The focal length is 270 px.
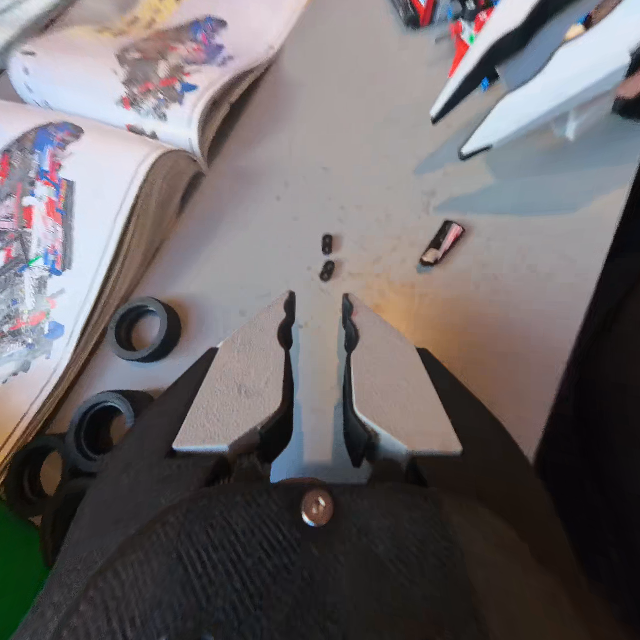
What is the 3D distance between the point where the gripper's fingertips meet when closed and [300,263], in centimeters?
4.5

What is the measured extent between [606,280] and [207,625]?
1.122 ft

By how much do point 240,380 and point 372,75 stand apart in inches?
10.94

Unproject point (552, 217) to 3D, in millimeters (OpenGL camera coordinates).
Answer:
(151, 67, -174)

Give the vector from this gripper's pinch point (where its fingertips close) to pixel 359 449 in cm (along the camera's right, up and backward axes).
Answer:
(1.1, -5.1, 7.8)

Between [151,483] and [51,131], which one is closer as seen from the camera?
[151,483]

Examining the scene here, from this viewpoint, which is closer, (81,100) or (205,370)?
(205,370)

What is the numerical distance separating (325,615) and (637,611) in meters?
0.303

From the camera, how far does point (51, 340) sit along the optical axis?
0.176 m

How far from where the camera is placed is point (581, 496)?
203mm

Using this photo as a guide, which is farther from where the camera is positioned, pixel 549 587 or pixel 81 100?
pixel 81 100

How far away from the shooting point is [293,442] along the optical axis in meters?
0.156

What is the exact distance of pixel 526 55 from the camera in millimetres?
153

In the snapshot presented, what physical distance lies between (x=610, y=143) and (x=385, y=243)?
167 millimetres

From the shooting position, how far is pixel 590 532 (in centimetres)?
19.7

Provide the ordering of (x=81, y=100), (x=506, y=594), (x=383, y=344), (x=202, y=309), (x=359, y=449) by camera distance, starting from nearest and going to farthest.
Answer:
1. (x=506, y=594)
2. (x=359, y=449)
3. (x=383, y=344)
4. (x=202, y=309)
5. (x=81, y=100)

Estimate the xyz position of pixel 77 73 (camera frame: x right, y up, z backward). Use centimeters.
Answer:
(-19.5, 19.8, -21.6)

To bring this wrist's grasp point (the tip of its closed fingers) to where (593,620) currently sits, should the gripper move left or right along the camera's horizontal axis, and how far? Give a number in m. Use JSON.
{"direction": "right", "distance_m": 0.042}

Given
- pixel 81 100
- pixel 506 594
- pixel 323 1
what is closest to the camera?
pixel 506 594

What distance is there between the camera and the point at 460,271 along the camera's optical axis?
0.172m

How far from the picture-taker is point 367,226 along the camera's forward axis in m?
0.189

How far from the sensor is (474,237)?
0.177 metres

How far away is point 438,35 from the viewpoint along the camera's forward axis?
9.09 inches

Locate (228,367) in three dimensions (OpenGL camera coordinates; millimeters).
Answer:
(-29, -15, -86)

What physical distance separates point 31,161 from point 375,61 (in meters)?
0.282

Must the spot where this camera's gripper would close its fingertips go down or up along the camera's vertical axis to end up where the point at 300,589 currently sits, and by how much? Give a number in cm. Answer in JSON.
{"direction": "down", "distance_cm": 5.6}

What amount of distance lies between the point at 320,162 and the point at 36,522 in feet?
0.977
